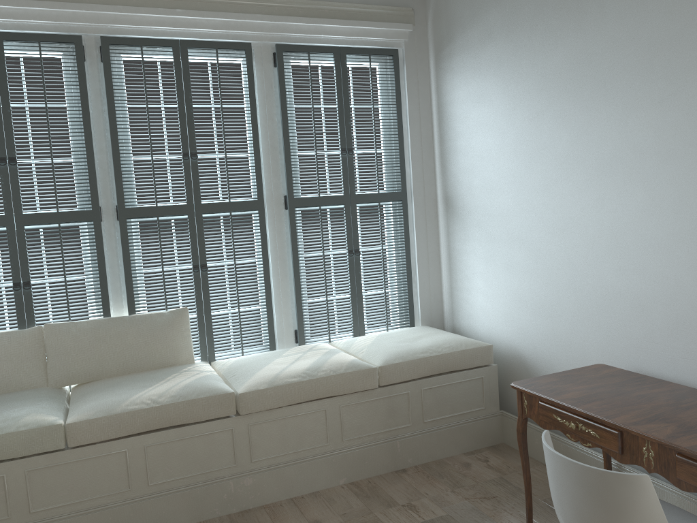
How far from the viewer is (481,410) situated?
3.62m

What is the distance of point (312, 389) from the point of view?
10.3ft

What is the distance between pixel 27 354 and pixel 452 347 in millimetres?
2346

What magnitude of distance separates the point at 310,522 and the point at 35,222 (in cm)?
216

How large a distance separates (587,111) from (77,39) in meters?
2.73

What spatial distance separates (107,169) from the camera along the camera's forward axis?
11.4ft

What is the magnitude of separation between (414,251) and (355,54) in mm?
1396

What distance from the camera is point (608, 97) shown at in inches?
111

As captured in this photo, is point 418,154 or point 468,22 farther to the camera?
point 418,154

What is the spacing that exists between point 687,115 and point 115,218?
2.95 metres

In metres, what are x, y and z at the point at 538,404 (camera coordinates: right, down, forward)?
(0.80, 0.60, 2.54)

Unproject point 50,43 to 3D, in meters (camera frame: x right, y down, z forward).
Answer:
(-1.62, -1.18, 3.28)

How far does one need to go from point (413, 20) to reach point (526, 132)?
1.35m

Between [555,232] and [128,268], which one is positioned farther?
[128,268]

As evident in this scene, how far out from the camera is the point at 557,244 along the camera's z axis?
3.22m

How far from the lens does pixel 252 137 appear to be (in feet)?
12.3

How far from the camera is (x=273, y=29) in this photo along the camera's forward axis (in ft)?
12.4

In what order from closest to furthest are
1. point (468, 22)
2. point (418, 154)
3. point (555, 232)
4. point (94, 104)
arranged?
point (555, 232), point (94, 104), point (468, 22), point (418, 154)

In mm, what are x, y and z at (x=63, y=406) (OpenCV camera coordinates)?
(-1406, 714, 2979)

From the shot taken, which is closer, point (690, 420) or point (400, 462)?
point (690, 420)

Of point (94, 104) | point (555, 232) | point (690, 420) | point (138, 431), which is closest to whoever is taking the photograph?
point (690, 420)

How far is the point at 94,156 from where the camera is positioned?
3394mm

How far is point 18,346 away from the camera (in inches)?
126
